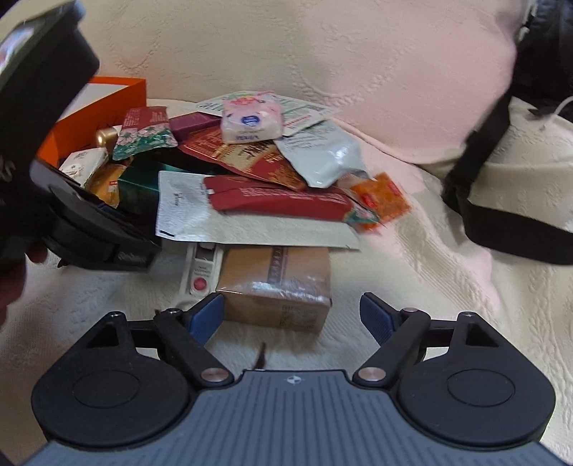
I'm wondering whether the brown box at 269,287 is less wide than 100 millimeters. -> yes
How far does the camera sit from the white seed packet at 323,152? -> 212 millimeters
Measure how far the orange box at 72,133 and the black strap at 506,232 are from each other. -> 452 millimeters
